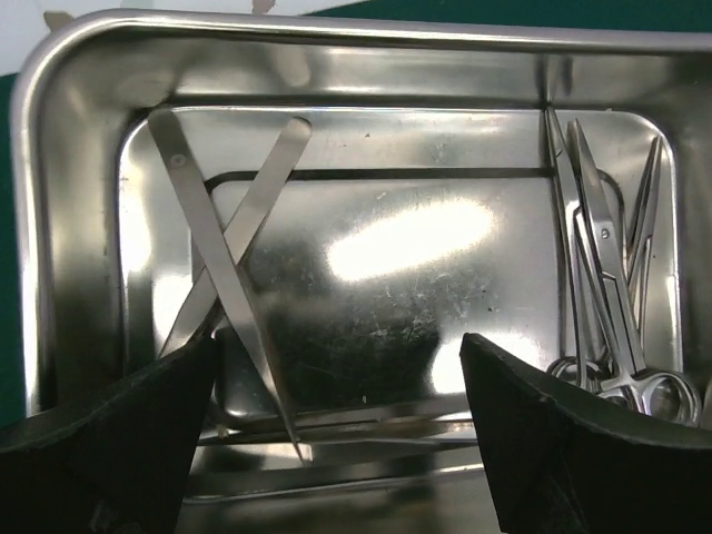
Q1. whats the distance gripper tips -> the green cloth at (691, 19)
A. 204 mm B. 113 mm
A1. A

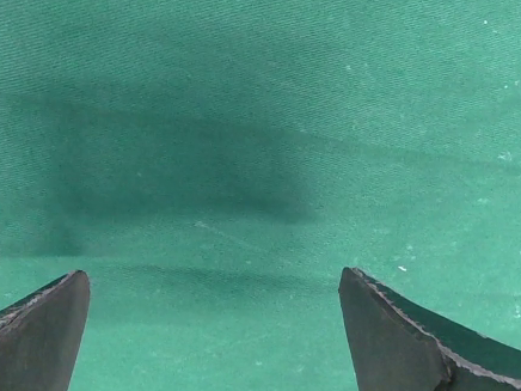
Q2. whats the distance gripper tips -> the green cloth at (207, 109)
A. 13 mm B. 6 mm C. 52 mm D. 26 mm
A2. C

